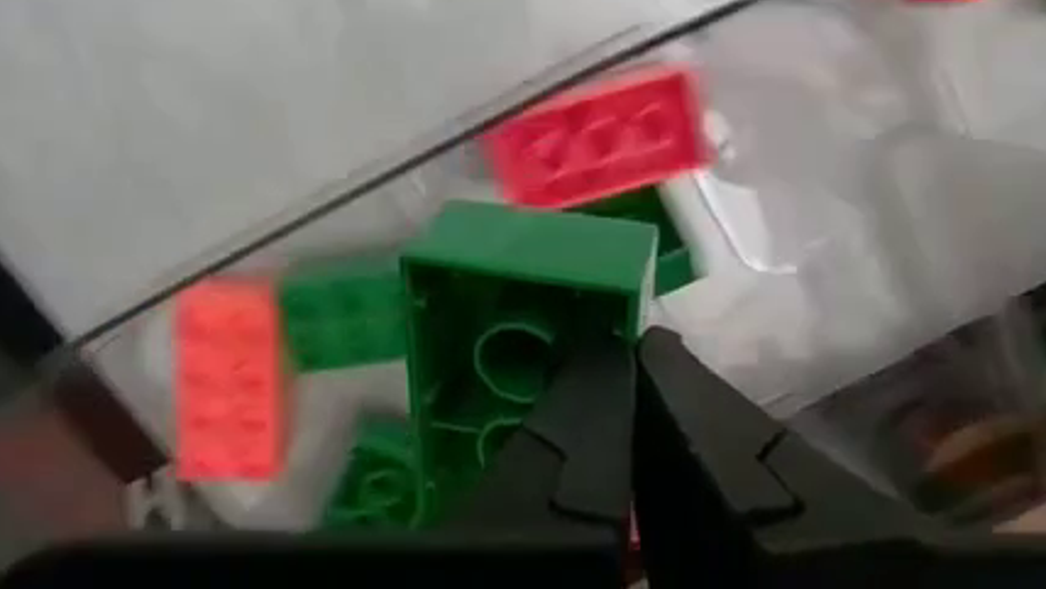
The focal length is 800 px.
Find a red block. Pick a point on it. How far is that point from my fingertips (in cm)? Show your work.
Where the fingertips would meet: pixel (639, 362), depth ≈ 10.9 cm
Red block: pixel (607, 138), depth ≈ 24.7 cm
Forward = object depth - fingertip depth = 24.7 - 10.9 = 13.8 cm
Right of the fingertips ≈ 0.3 cm
Down from the fingertips ≈ -4.6 cm
Total distance = √(forward² + right² + down²) = √(13.8² + 0.3² + (-4.6)²) = 14.5 cm
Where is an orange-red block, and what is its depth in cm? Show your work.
Pixel: (233, 406)
Edges: (229, 281), (232, 479)
Size in pixels = √((232 - 229)² + (479 - 281)²) = 198 px
Physical size ≈ 6.6 cm
Depth = focal length × physical size / size in pixels = 800 × 6.6 / 198 = 26.7 cm
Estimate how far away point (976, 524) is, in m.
0.323
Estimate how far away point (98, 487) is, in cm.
29.0
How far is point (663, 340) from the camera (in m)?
0.098
